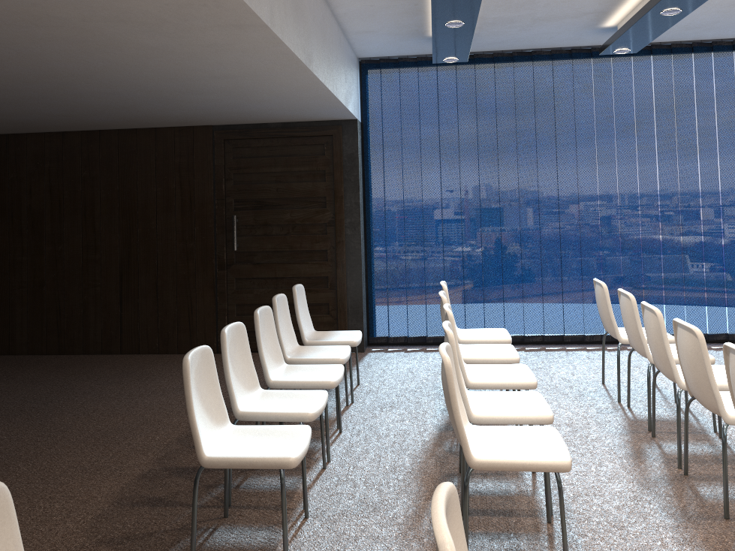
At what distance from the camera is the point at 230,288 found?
7.20 meters

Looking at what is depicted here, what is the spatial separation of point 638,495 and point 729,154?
4.51 metres

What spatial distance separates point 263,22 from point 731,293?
19.3 ft

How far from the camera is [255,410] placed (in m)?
3.68

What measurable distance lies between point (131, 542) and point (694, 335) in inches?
116

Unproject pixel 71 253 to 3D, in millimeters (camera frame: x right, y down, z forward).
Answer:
(-3259, -249, 7298)

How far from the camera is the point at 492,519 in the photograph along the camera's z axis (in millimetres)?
3459

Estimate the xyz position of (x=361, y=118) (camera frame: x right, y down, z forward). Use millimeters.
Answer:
(-67, -1730, 7148)

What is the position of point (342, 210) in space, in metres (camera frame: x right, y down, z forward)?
(-0.26, -0.69, 6.94)

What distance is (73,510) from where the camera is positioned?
12.1 feet

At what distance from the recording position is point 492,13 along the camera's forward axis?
17.6 ft

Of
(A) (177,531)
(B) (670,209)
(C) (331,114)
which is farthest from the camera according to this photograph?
(B) (670,209)

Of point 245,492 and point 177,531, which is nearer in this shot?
point 177,531

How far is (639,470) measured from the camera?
3.97 meters

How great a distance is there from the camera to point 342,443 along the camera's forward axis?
4.54 m

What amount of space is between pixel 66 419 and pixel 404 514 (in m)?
2.98

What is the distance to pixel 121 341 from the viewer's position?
7.35 metres

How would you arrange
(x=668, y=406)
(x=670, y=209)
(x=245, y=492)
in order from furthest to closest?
(x=670, y=209) > (x=668, y=406) > (x=245, y=492)

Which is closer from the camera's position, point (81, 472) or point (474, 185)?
point (81, 472)

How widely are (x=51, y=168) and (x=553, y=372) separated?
5678 millimetres

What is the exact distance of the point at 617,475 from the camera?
391 cm

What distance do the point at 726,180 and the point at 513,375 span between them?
4027 millimetres

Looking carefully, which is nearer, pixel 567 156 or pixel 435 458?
pixel 435 458
